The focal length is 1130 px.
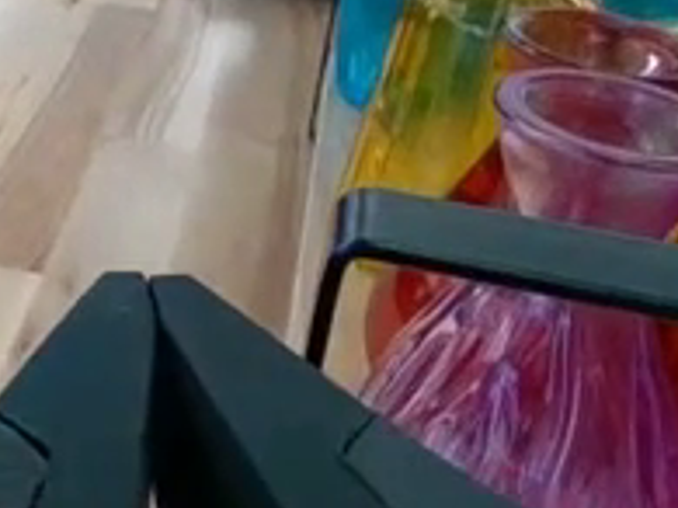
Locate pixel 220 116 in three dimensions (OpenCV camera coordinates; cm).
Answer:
(-5.6, -6.5, 53.9)

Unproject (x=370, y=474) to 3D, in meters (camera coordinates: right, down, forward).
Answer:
(0.001, 0.013, 0.071)

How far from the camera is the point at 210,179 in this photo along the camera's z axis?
19.12 inches

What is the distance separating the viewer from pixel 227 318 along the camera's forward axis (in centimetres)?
9.5

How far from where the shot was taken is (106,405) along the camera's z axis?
0.076 meters

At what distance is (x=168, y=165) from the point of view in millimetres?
488

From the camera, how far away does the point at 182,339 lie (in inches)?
3.52

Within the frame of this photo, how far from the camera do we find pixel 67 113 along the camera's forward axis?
1.684 ft

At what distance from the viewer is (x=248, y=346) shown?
0.292 feet

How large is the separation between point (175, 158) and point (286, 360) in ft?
1.365

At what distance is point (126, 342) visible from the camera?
0.087m

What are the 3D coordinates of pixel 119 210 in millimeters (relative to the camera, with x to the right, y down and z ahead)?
(-87, -17, 448)

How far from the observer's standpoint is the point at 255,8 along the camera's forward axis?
0.677m
